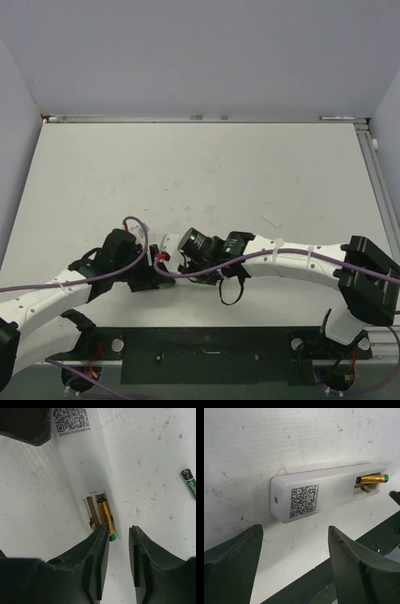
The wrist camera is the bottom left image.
[request] Must the jaws be moved left so they line up with the dark green battery at [192, 485]? Reply YES or NO.
[reply] NO
[request] Along the gripper's pointing direction, would the dark green battery at [192, 485] lie beyond a 3 cm advance? Reply YES or NO.
[reply] YES
